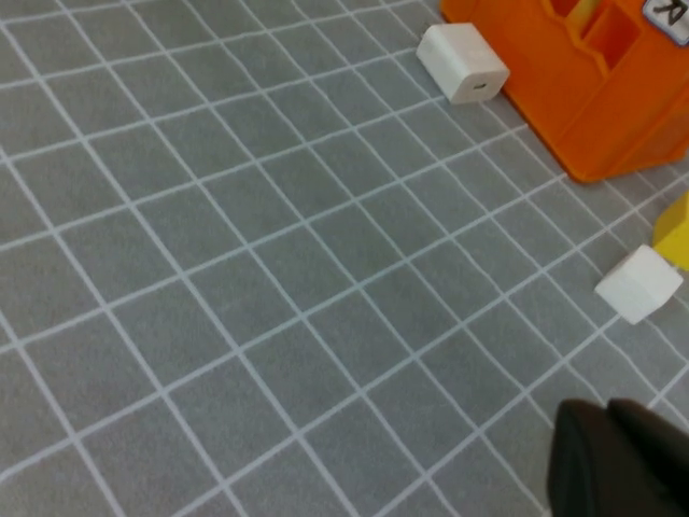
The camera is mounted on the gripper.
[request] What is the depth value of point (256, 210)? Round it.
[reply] 36 cm.
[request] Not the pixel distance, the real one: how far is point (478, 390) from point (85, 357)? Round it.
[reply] 19 cm.
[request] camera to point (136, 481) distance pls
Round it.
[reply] 26 cm.
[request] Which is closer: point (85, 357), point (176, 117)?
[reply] Point (85, 357).
